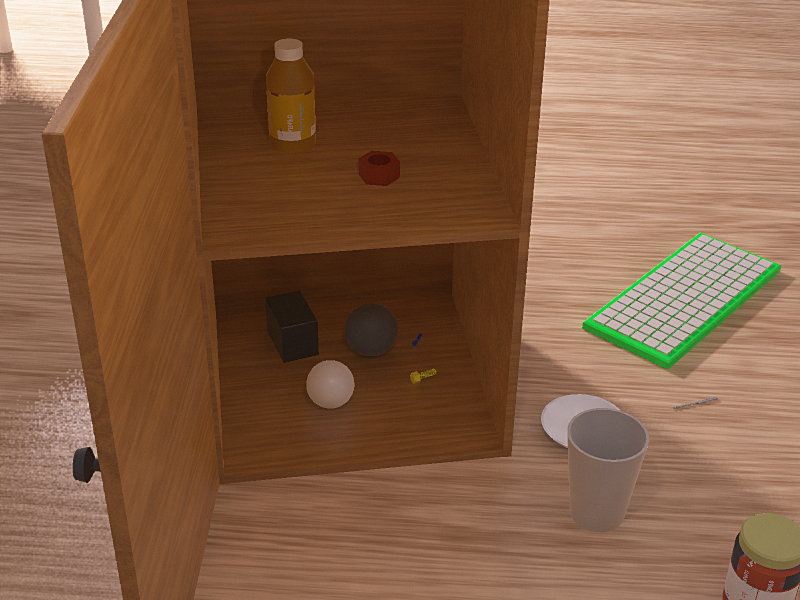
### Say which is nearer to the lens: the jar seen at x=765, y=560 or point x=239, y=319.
the jar seen at x=765, y=560

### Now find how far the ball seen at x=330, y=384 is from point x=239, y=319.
around 0.23 meters

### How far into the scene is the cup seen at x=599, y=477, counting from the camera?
around 1.25 meters

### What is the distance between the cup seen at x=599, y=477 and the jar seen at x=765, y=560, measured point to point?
around 0.18 meters

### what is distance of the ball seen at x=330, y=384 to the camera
around 1.42 meters

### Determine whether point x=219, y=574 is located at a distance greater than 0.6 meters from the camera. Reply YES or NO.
YES

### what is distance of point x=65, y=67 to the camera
around 2.26 meters

